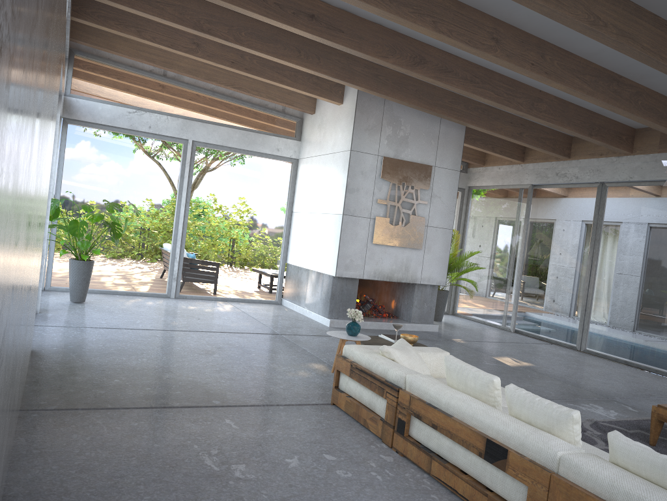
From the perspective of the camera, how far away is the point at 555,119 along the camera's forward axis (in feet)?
26.1

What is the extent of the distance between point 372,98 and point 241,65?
200 cm

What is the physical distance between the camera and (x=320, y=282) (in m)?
9.24

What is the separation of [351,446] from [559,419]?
1.48m

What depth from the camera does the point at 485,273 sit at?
11.5m

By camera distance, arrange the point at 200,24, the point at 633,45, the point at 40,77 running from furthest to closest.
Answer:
the point at 200,24, the point at 633,45, the point at 40,77

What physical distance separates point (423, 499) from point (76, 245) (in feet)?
21.7

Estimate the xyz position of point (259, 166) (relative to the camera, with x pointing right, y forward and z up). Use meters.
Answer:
(-1.32, 10.30, 1.50)

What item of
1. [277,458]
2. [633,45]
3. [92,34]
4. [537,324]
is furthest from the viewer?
[537,324]

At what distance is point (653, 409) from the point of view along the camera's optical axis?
185 inches

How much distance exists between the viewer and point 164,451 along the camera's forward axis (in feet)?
11.3

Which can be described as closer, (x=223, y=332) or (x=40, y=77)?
(x=40, y=77)

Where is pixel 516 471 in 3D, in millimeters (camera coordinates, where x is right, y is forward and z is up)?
(920, 2910, -1111)

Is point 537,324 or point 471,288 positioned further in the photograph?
point 471,288

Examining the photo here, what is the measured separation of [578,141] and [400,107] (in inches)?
123

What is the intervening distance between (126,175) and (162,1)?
3.37 metres

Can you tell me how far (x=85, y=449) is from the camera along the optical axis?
11.0 feet

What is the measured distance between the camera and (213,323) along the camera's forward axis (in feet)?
25.7

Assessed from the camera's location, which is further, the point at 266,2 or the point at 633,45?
the point at 266,2

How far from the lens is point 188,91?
967 cm

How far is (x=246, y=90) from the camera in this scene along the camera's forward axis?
9.51 meters

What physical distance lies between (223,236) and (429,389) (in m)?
7.00

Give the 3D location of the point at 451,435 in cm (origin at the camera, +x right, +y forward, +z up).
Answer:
(69, 339, -108)
